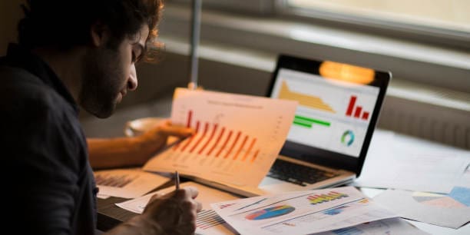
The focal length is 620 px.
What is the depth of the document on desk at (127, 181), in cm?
148.7
